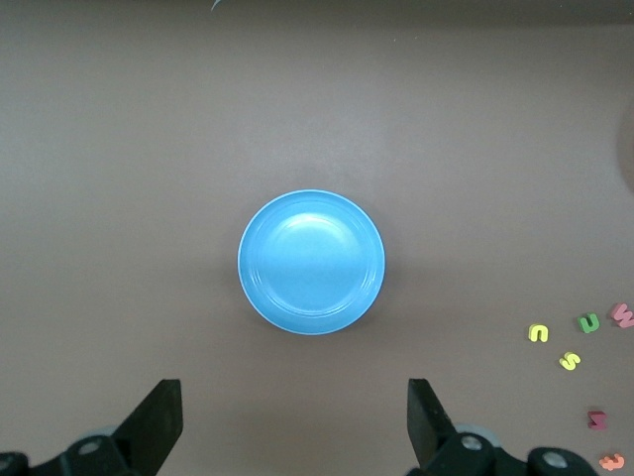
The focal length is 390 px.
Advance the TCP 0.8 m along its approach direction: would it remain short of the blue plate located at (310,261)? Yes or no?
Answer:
no
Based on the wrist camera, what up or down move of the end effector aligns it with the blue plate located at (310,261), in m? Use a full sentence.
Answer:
For the arm to point straight at the blue plate located at (310,261), its up/down shift in the gripper's own frame is 0.004 m up.
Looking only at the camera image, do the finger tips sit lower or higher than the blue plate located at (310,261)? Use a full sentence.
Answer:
In the camera image, the finger tips appear lower than the blue plate located at (310,261).
